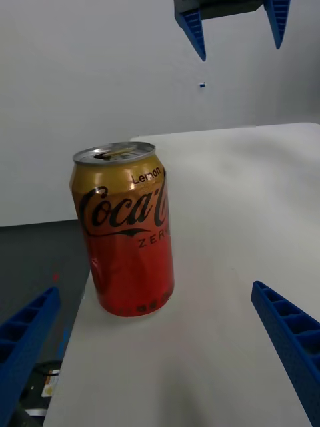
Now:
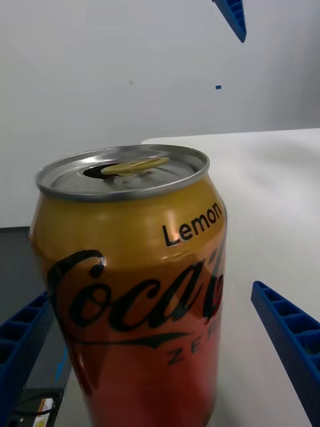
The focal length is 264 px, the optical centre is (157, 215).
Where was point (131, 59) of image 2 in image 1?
[118, 61]
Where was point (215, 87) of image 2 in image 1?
[199, 86]
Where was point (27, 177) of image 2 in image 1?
[22, 177]
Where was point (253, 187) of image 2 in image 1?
[221, 174]
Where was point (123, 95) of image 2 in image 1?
[111, 96]
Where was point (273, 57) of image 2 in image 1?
[251, 57]
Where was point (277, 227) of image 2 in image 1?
[234, 202]
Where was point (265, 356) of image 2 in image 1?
[208, 273]
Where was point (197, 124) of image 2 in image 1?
[183, 121]
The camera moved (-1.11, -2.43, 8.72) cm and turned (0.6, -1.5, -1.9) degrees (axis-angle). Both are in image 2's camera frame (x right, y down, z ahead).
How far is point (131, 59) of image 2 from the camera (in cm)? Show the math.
Same point in image 1: (118, 61)
Lens distortion: small
Without the rotation = (118, 61) rotated by (-0.6, 1.5, 1.9) degrees = (130, 64)
Disparity in y = 64 - 59 = 5 px, too small to triangulate
Depth by eye ≈ 141.2 cm
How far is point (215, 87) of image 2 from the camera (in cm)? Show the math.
Same point in image 1: (199, 86)
Lens distortion: small
Without the rotation = (199, 86) rotated by (-0.6, 1.5, 1.9) degrees = (210, 90)
Disparity in x = 210 - 215 = -5 px, too small to triangulate
Depth by eye ≈ 148.2 cm
